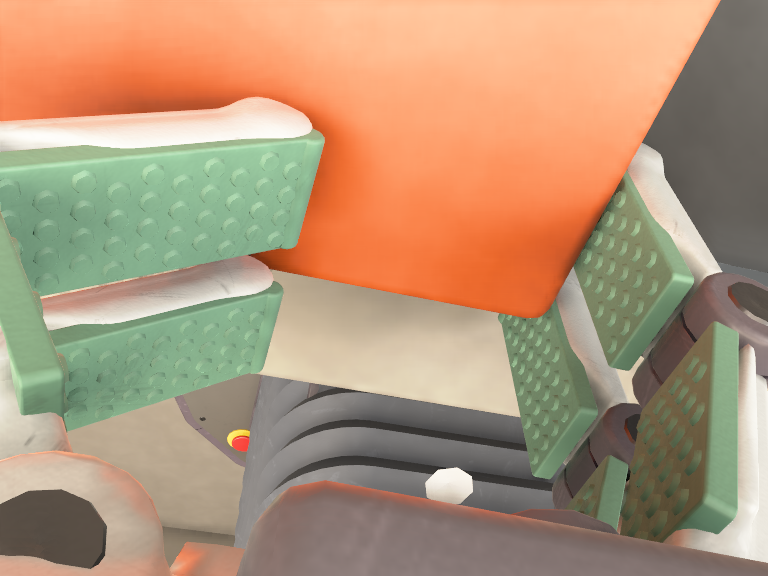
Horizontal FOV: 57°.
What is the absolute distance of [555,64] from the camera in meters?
0.104

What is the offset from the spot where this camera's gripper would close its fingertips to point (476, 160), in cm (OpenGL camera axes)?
(1.7, 0.8, 2.1)

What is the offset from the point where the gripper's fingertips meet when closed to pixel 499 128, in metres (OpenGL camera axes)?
(0.020, 0.012, 0.025)

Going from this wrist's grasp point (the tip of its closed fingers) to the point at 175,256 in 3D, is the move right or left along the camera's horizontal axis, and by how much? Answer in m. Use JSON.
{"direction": "left", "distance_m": 0.027}

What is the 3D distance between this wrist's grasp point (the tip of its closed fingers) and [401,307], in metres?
0.043

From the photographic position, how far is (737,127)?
140 mm

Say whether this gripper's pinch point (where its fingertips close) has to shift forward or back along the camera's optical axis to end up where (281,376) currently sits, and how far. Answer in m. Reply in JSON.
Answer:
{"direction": "forward", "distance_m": 0.055}

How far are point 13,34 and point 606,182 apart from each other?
92 millimetres

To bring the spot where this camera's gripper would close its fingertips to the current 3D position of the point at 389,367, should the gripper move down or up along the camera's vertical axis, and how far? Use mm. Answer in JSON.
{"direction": "down", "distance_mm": 33}

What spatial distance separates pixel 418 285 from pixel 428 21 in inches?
1.91

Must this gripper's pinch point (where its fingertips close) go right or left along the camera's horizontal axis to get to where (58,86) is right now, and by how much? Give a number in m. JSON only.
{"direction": "left", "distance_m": 0.046}

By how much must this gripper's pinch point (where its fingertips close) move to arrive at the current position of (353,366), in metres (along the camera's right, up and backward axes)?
(-0.006, -0.033, -0.053)

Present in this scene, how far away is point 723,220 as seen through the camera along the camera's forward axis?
15.4 centimetres

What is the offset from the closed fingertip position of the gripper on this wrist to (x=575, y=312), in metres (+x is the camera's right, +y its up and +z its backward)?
(0.040, -0.017, -0.004)

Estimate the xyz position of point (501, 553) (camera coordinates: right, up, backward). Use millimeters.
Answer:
(5, -11, -29)

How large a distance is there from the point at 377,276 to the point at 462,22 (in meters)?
0.048

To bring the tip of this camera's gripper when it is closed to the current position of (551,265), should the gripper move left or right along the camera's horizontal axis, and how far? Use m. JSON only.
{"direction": "right", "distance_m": 0.032}

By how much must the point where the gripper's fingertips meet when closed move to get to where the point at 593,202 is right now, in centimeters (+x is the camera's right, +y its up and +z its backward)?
(3.8, 0.2, 1.6)

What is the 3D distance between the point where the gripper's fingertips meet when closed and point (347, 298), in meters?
0.041

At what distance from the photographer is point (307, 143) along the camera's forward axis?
101 mm
